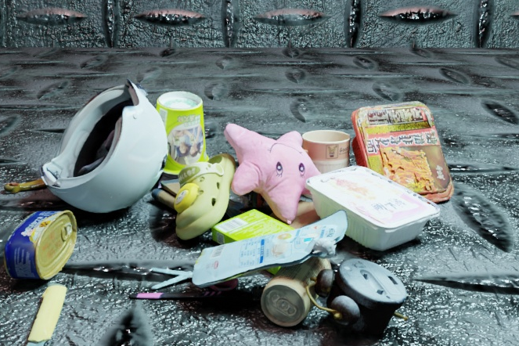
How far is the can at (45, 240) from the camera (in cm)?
99.0
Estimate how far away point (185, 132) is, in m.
1.230
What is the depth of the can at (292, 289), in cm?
87.9
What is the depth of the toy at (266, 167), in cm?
114.8
